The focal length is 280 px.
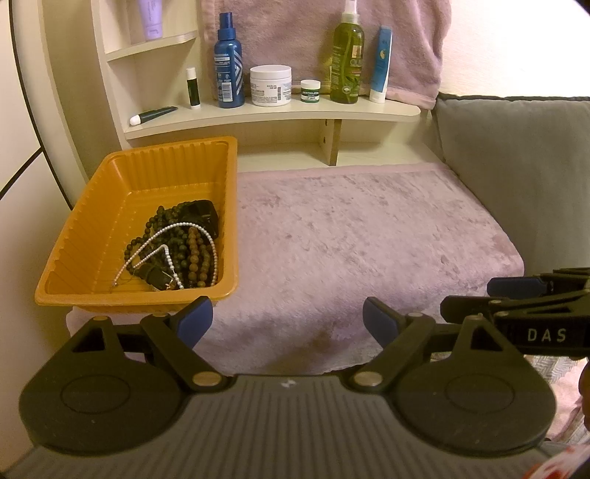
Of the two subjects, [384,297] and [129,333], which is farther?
[384,297]

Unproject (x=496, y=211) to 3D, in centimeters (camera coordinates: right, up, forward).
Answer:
(34.5, 3.5, 35.8)

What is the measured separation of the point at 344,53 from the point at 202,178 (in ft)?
0.965

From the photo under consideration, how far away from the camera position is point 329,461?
0.035 meters

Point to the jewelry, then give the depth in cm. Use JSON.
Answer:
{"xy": [177, 251], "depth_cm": 27.1}

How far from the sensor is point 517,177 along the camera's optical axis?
12.21 inches

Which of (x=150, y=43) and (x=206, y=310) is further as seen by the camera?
(x=150, y=43)

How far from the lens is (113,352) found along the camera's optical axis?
0.062 meters

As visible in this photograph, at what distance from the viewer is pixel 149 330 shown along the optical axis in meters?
0.079

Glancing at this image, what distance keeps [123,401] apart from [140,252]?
0.912 ft

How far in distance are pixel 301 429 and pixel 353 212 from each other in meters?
0.338

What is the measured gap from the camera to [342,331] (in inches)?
10.51

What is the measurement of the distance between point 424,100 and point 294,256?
40.8cm

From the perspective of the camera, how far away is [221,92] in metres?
0.374

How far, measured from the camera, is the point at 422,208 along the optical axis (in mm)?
372

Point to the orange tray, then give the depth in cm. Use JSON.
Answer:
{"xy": [92, 206], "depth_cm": 29.2}

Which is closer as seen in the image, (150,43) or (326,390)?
(326,390)

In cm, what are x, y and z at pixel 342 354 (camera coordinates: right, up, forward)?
(5.7, -12.8, 26.5)

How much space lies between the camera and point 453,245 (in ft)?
1.056
